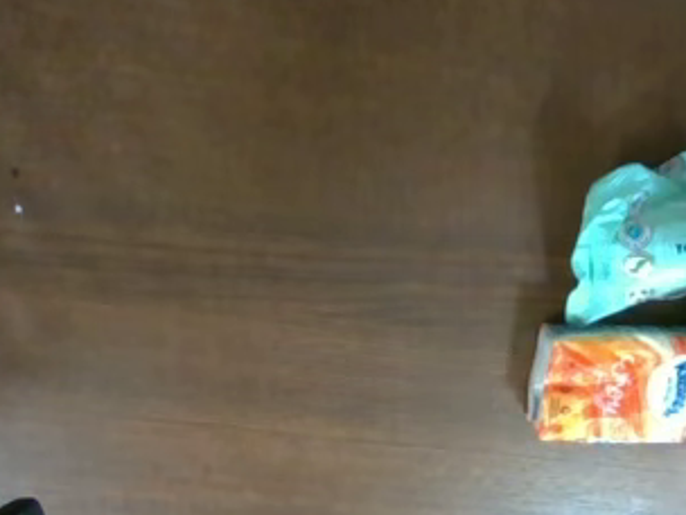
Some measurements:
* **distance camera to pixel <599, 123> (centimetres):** 32.3
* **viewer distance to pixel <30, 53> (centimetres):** 31.4
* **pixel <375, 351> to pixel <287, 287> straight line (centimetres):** 5.1
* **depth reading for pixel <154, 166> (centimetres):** 32.4
